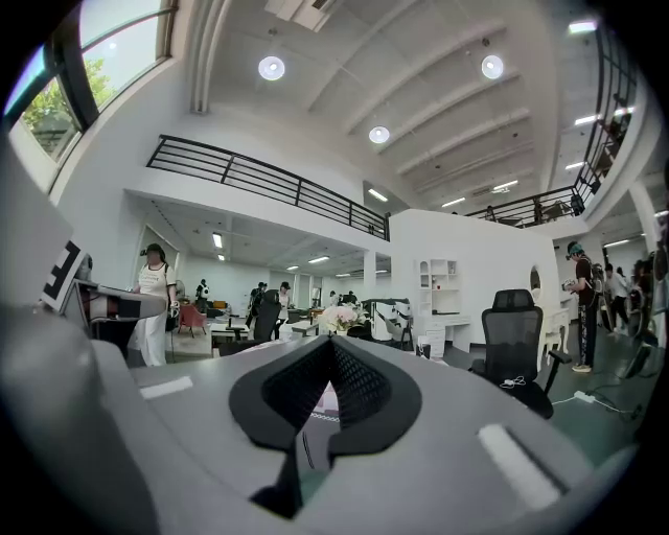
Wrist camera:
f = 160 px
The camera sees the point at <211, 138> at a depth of 2.28 m.
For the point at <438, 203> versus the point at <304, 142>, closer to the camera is the point at <304, 142>.
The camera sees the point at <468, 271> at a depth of 2.67 m.
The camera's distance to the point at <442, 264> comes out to 2.95 m.
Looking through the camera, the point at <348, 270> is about 6.56 m away.
